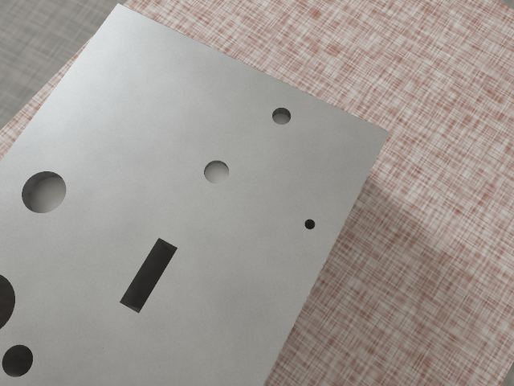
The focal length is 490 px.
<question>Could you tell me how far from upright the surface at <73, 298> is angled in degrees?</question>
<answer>90</answer>
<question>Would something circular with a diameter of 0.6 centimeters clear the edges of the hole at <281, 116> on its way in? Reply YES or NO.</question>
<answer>YES</answer>
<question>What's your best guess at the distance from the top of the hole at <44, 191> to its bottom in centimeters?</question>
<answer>0.9</answer>
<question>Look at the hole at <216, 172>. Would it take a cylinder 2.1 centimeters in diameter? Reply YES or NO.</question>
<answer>NO</answer>
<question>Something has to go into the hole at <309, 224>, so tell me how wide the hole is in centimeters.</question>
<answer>0.5</answer>
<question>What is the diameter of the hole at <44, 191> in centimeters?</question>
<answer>2.1</answer>
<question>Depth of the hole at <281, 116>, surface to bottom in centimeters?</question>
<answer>0.7</answer>
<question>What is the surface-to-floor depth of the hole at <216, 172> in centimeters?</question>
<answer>0.4</answer>
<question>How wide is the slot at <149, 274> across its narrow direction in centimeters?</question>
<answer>1.0</answer>
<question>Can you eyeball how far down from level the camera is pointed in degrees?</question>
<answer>73</answer>
